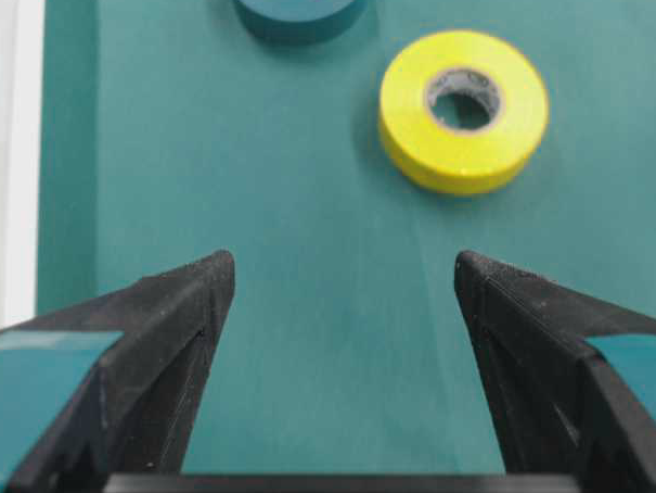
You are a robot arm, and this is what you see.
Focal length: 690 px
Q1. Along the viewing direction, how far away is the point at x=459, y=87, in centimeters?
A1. about 32.4 cm

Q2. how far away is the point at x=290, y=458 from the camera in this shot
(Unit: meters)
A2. about 0.265 m

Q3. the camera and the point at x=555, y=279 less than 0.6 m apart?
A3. yep

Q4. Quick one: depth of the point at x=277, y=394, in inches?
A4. about 10.8 in

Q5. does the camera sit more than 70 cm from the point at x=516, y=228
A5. nope

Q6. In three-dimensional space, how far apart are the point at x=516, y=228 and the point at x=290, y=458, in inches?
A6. about 5.4 in

